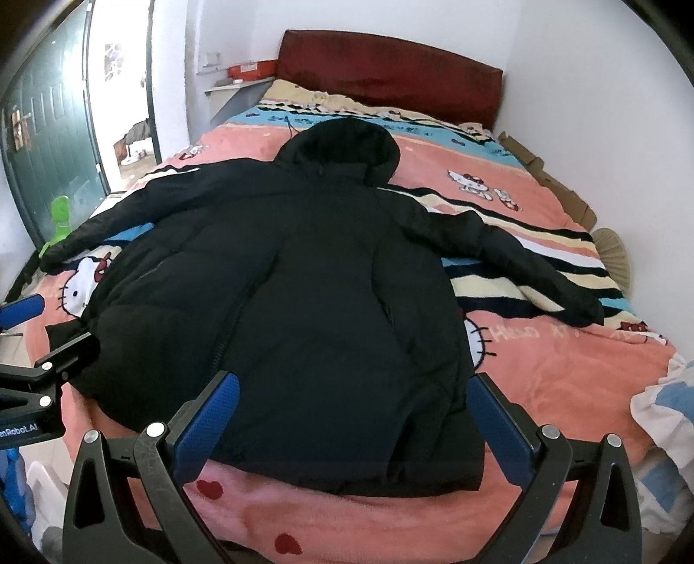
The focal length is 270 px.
- which is nearer, pixel 216,163 or pixel 299,410
= pixel 299,410
- Please tell me the depth of pixel 407,497 as seen from the camera. Report lengths in inches. Roughly is fine.
= 7
- Would pixel 280,77 be farther from the viewpoint than pixel 264,279? (yes/no)
= yes
- 1 in — is pixel 188,414 closer than that to the camera? (yes/no)
= no
- Along the viewing direction, how far away is pixel 255,512? Report lengths in inches. Roughly is fine.
= 7
